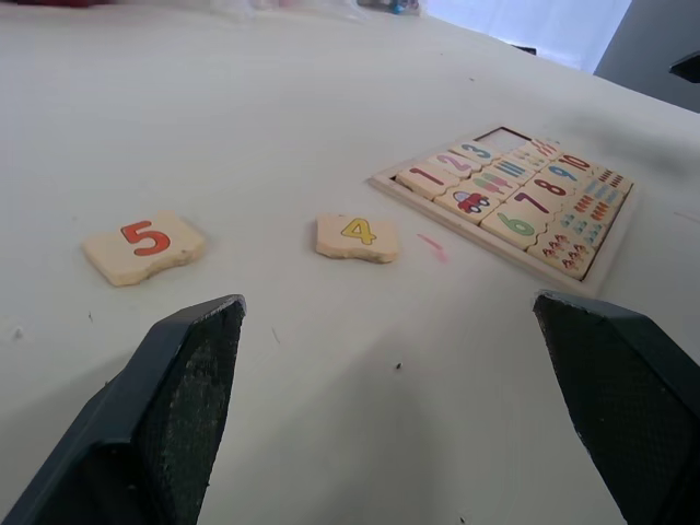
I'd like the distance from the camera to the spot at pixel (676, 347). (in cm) 6.8
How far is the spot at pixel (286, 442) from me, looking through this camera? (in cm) 11.1
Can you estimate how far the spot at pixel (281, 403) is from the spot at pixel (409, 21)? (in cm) 76.8
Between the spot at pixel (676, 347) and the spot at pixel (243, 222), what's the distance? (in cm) 15.2
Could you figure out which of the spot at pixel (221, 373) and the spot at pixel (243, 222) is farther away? spot at pixel (243, 222)
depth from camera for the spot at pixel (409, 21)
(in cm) 73.1
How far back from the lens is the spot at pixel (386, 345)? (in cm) 14.7
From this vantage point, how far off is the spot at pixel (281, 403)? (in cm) 12.0
